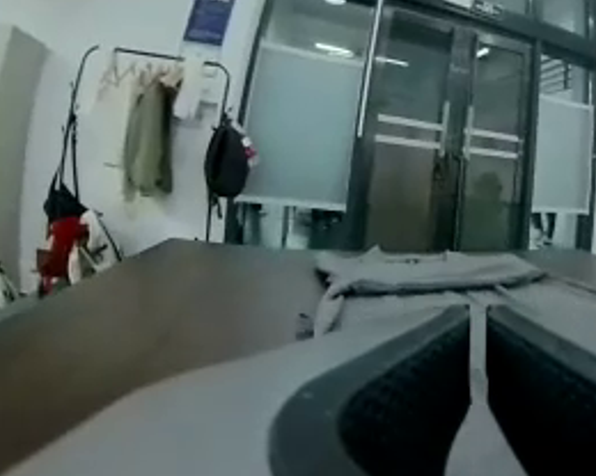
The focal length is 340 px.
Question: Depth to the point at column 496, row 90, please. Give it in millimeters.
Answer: Approx. 2542 mm.

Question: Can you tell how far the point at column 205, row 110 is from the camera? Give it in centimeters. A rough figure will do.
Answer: Approx. 243 cm.

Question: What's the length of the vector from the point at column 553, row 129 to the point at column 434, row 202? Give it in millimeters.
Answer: Approx. 1486 mm.

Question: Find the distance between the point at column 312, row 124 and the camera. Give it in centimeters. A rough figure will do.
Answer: Approx. 273 cm.

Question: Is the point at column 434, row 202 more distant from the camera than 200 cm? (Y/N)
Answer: Y.

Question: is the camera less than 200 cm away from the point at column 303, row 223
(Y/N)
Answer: N.

